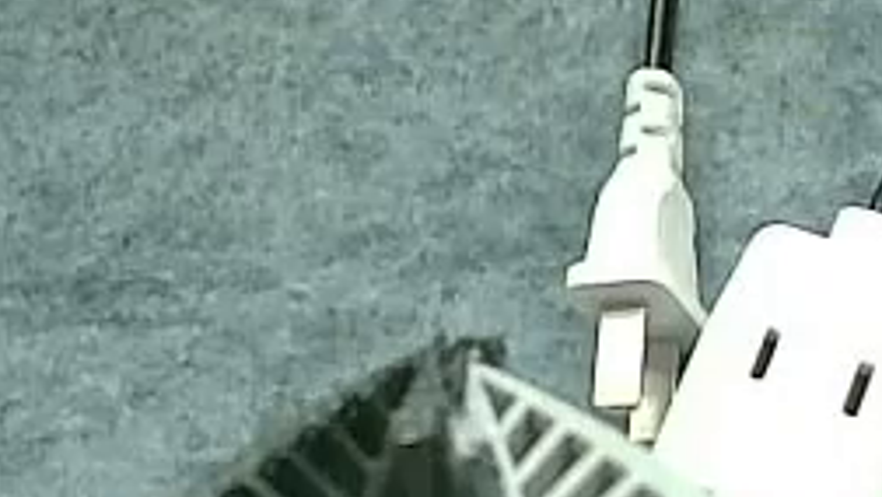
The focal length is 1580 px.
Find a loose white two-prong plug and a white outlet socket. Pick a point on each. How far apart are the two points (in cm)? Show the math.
Loose white two-prong plug: at (635, 246), depth ≈ 20.4 cm
White outlet socket: at (831, 390), depth ≈ 19.1 cm
Difference in the image plane ≈ 2.8 cm
Depth difference = 20.4 - 19.1 = 1.3 cm
Distance = √(difference in the image plane² + depth difference²) = √(2.8² + 1.3²) = 3.1 cm
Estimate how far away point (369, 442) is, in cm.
12.1
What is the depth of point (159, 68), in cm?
25.9
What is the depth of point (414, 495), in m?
0.122
